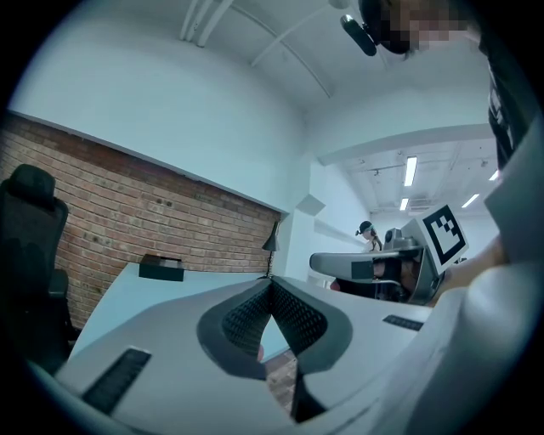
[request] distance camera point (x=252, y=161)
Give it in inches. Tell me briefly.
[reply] The camera sees point (x=252, y=161) at a depth of 40.5 in.
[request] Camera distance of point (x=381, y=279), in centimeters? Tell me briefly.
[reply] The estimated depth of point (x=381, y=279) from the camera is 10.7 cm.
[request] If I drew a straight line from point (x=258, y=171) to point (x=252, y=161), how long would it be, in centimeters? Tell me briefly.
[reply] The estimated distance from point (x=252, y=161) to point (x=258, y=171) is 10.0 cm.
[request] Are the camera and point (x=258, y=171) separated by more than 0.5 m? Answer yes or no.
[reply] yes
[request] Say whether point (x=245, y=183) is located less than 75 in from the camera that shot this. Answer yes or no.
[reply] yes
